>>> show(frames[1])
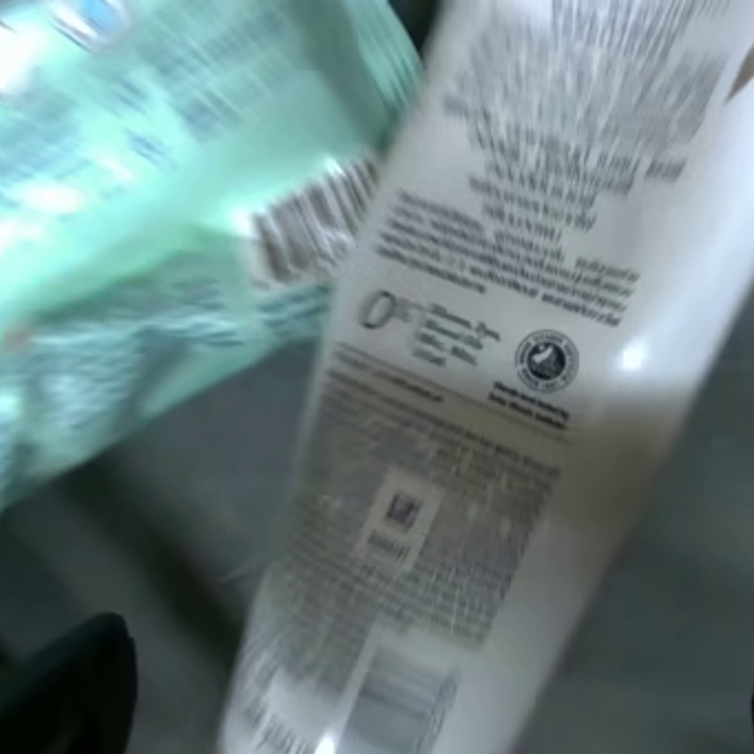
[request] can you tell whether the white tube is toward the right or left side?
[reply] Right
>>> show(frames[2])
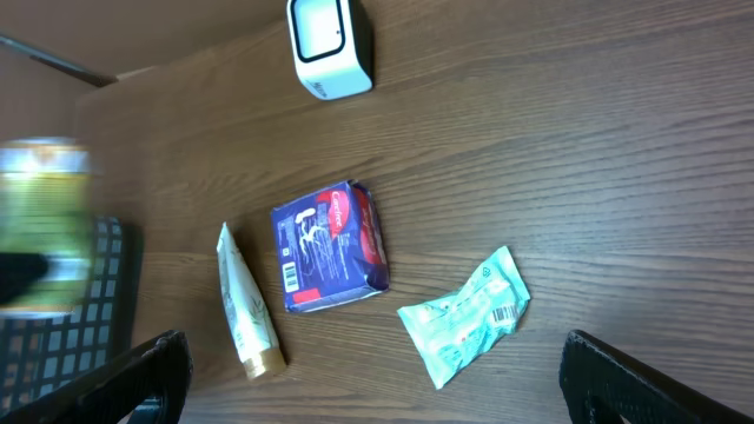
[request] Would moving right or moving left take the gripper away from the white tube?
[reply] Right
